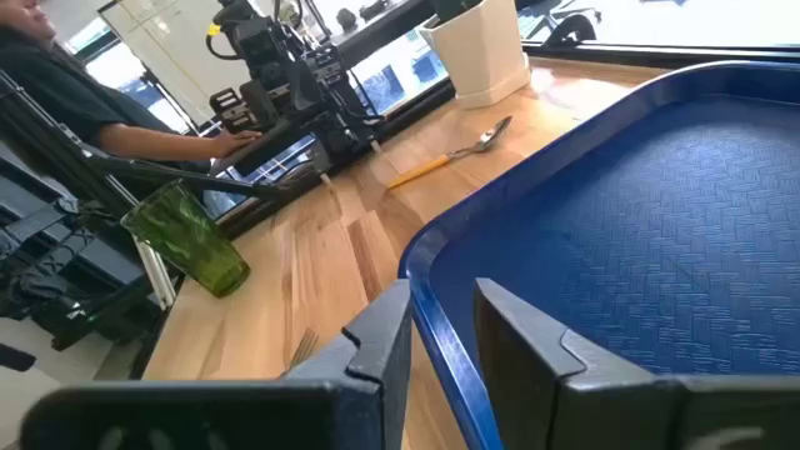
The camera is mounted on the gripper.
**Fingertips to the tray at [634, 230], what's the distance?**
approx 9.7 in

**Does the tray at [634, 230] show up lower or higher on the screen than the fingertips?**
higher

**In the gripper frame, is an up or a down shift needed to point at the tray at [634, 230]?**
down

